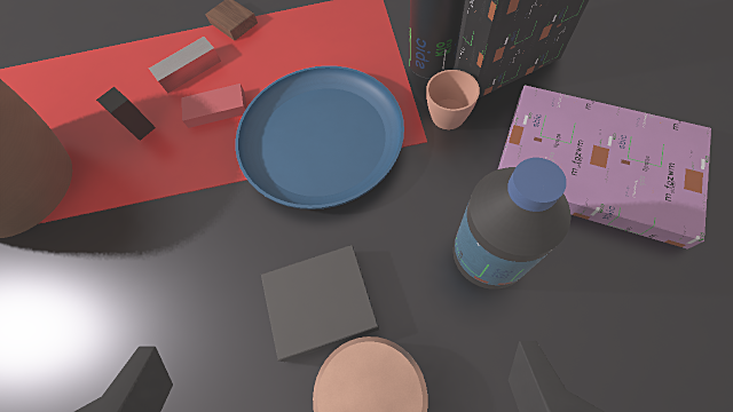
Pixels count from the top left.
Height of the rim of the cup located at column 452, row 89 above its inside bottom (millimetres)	35
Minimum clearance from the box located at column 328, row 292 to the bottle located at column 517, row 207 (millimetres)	84
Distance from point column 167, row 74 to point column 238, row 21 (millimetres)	112
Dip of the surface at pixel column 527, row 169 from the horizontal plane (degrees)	0
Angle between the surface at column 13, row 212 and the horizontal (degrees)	77
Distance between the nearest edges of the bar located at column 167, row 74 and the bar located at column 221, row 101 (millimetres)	33
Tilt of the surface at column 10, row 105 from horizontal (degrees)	86
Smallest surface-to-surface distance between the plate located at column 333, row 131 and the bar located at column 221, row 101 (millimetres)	10
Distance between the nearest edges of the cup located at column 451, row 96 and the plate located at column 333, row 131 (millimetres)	28
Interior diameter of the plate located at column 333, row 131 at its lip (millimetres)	171
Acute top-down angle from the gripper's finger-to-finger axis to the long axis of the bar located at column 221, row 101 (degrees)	13
